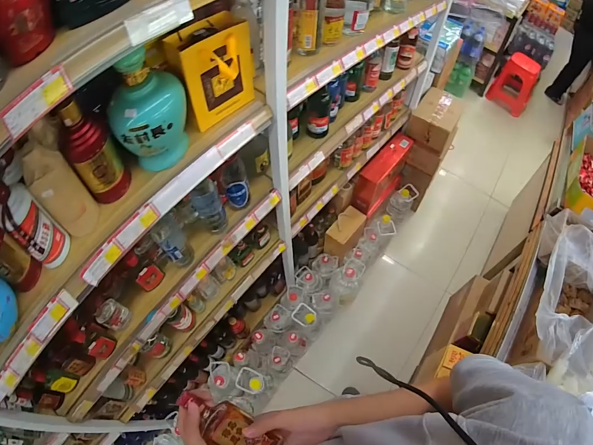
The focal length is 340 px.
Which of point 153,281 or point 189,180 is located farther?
point 153,281

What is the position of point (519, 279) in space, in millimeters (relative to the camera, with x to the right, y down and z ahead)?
(754, 217, 989)

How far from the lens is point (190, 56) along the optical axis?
49.5cm

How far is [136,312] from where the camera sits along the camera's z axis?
0.754m

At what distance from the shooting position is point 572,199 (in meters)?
0.900

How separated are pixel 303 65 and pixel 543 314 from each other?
2.869 feet

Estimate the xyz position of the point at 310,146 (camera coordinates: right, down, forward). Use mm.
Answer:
(40, -227, 1008)

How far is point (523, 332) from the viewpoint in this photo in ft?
2.755

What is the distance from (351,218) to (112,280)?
1116mm

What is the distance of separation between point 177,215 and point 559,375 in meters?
1.077

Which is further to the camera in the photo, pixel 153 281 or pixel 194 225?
pixel 194 225

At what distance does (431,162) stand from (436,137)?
0.182m

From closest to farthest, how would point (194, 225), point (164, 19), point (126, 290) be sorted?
point (164, 19), point (126, 290), point (194, 225)

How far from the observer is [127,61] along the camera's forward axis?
0.412 meters

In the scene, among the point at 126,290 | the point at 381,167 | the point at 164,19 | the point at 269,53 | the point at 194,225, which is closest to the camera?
the point at 164,19

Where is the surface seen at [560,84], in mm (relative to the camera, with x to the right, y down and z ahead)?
(2519, -1333, 2386)

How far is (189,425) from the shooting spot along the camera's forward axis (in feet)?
1.225

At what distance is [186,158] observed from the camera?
0.598 metres

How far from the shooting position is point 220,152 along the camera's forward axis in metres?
0.623

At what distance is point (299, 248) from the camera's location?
5.051 ft

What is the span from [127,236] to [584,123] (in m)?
1.722

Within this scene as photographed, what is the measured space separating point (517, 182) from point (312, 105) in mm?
1829

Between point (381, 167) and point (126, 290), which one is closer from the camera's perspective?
point (126, 290)
